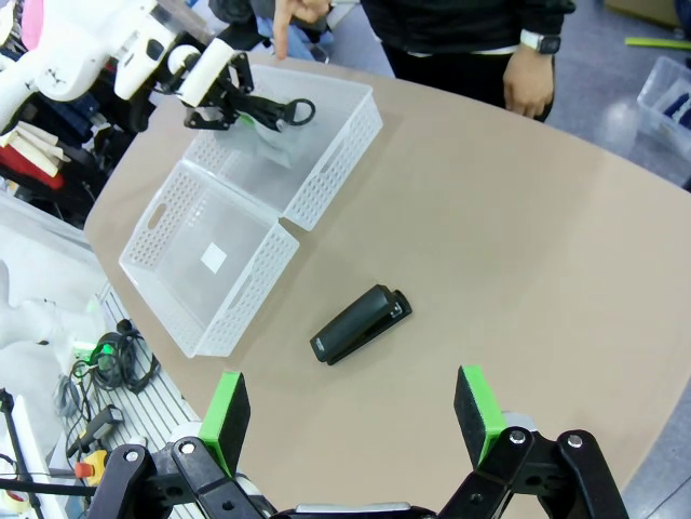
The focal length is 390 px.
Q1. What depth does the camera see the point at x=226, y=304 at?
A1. around 47.3 centimetres

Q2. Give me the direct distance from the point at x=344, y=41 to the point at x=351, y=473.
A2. around 230.8 centimetres

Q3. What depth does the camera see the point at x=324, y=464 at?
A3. around 42.6 centimetres

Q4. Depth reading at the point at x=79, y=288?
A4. around 183.0 centimetres

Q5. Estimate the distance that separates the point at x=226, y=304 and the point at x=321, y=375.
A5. around 14.7 centimetres

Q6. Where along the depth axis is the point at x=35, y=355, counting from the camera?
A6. around 163.5 centimetres

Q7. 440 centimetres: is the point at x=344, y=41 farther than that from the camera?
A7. nope

